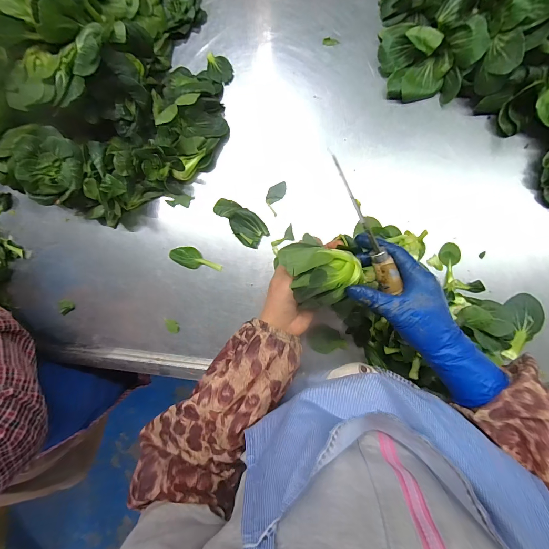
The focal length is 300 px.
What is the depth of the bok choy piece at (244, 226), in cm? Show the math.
Opposite edges: (219, 199), (260, 241)
Real size ≈ 9.5 cm
Size in pixels = √((260 − 219)² + (241 − 199)²) = 59 px
Depth = focal length × real size ÷ size in pixels = 300 × 9.5 ÷ 59 = 48.3 cm
